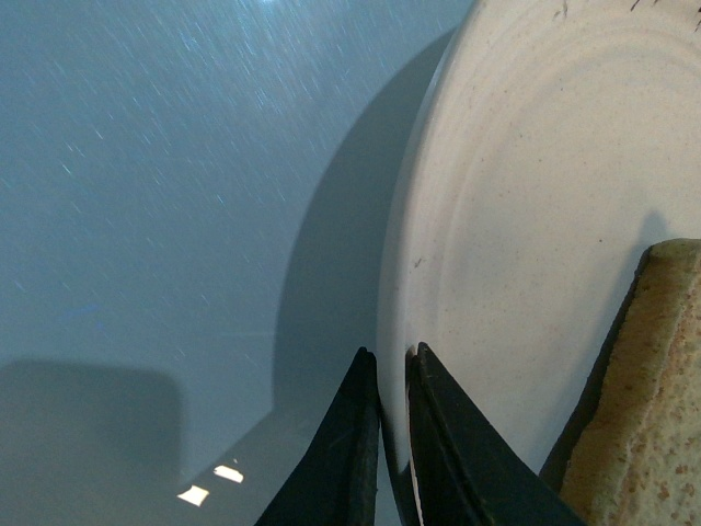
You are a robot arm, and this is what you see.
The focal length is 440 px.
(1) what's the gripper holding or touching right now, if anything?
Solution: it's at the rim of a white plate, with a finger on either side of the edge.
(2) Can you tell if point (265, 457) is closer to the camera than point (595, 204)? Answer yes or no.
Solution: yes
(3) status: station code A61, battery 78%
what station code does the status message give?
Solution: station code A61
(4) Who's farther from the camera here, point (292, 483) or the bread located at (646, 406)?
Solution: The bread located at (646, 406).
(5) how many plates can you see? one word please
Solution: one
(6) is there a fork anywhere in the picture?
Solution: no, there's no fork in view.
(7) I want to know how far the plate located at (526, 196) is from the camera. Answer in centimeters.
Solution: That's 11.2 centimetres.
